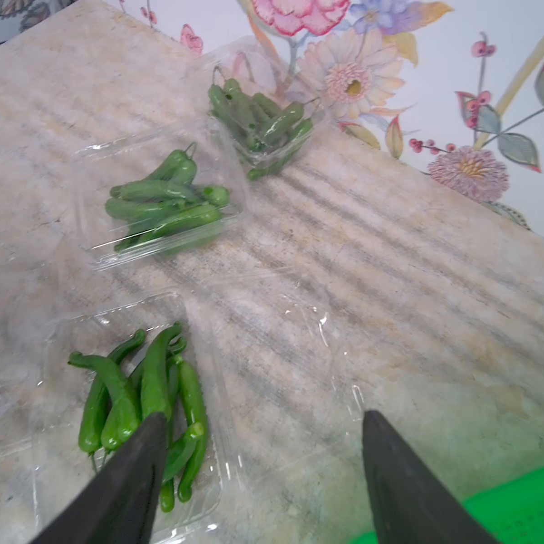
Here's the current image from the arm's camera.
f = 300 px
Operator: How deep is the flipped-out lid located at (285, 338) relative to the fingertips, in the gripper's pointing direction, in mm? Reply in plain English.
Robot: 190 mm along the approach axis.
Operator: How deep is the peppers located at (140, 404) relative to the fingertips, in the gripper's pointing direction, in mm? Reply in plain English.
Robot: 105 mm along the approach axis.
Operator: On which side, left or right, of the fingers is the flipped-out lid located at (285, 338)? Reply in plain English.
Robot: For the flipped-out lid located at (285, 338), it's right.
